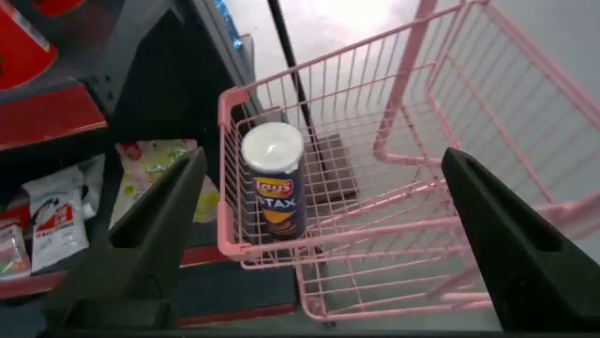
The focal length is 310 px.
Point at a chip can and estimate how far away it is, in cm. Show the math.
Position in the image: (274, 140)
Endpoints: (252, 182), (303, 180)
Size in the image = sqrt((303 - 252)^2 + (182 - 180)^2) = 51 px
True size: about 5.9 cm
Distance = focal length * true size / size in the image = 310 * 5.9 / 51 = 35.9 cm
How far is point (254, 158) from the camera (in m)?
0.33
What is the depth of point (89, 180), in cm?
75.6
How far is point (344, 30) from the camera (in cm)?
179.2
